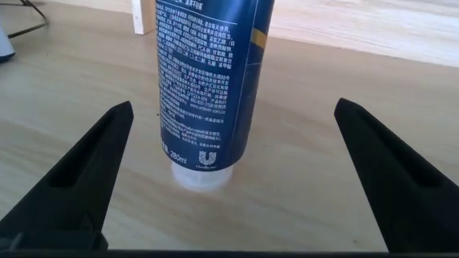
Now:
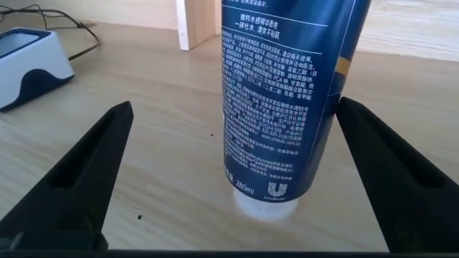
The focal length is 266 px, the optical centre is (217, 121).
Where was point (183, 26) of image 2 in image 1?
[137, 9]
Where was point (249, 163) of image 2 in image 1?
[180, 132]
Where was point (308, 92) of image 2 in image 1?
[228, 61]
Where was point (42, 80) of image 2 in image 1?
out of view
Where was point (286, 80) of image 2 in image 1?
[208, 49]
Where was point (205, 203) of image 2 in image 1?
[145, 177]
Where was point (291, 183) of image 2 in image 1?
[220, 151]
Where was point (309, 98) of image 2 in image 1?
[229, 67]
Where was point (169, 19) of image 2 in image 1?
[125, 2]
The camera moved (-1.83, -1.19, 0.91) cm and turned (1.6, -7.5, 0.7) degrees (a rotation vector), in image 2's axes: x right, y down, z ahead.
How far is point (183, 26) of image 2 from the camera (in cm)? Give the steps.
Same point in image 1: (137, 9)
Lens distortion: small
With the camera's turn undone = (137, 9) rotated by (-1.6, 7.5, -0.7) degrees = (173, 22)
Parallax in x = 173 - 183 = -10 px
Pixels from centre = 173 - 217 = -44 px
Depth = (focal length * move right - pixels from centre * move ahead) / parallax = (266 * (-1.83) - (-44) * 0.91) / (-10) = (-486.78 - (-40.04)) / (-10) = -446.74 / (-10) = 44.7 cm
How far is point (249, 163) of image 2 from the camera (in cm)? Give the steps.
Same point in image 1: (180, 132)
Lens distortion: small
With the camera's turn undone = (180, 132) rotated by (-1.6, 7.5, -0.7) degrees = (215, 140)
Parallax in x = 215 - 249 = -34 px
Pixels from centre = 215 - 217 = -2 px
Depth = (focal length * move right - pixels from centre * move ahead) / parallax = (266 * (-1.83) - (-2) * 0.91) / (-34) = (-486.78 - (-1.82)) / (-34) = -484.96 / (-34) = 14.3 cm
